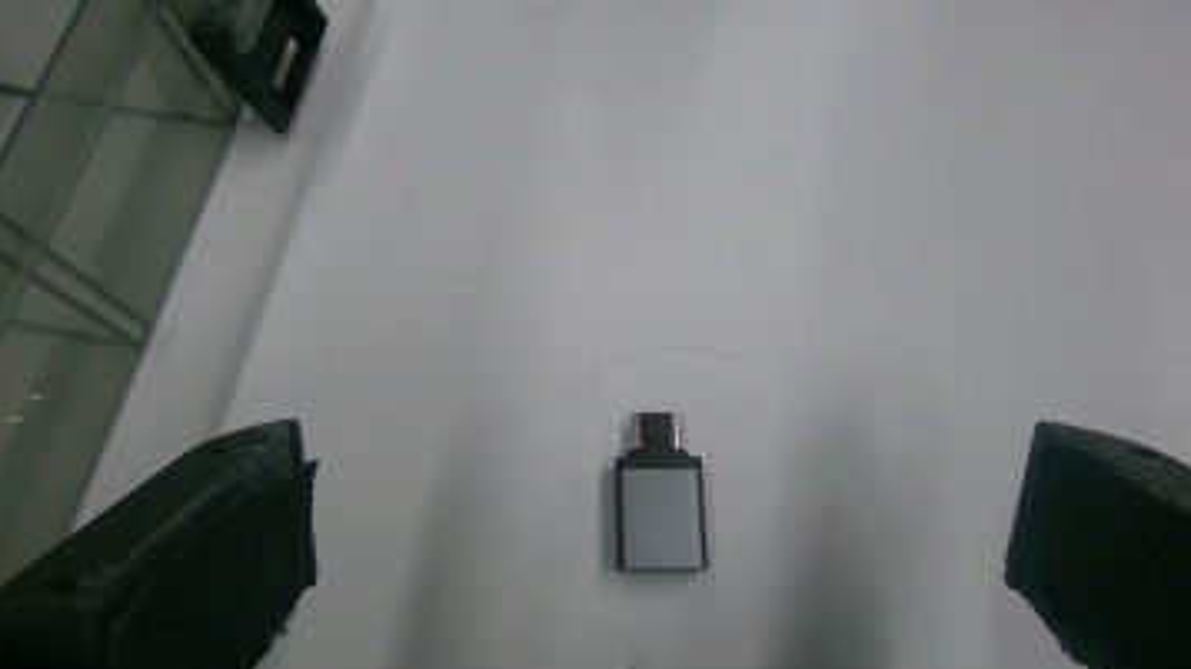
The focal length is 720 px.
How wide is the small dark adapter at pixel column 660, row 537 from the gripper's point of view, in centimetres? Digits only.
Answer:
1.4
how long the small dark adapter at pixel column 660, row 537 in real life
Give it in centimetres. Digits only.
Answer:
2.6
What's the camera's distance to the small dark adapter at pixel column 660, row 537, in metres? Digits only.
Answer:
0.116
